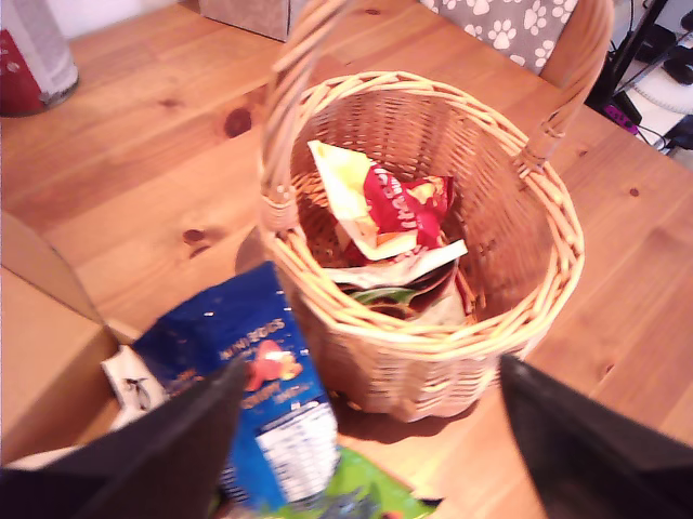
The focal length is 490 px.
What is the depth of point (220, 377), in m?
0.118
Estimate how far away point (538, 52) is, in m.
0.537
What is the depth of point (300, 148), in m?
0.325
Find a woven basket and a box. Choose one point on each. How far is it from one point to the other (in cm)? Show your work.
Woven basket: at (417, 124), depth ≈ 36.0 cm
Box: at (271, 18), depth ≈ 53.4 cm
Difference in the image plane ≈ 21.4 cm
Depth difference = 53.4 - 36.0 = 17.4 cm
Total distance = √(difference in the image plane² + depth difference²) = √(21.4² + 17.4²) = 27.6 cm
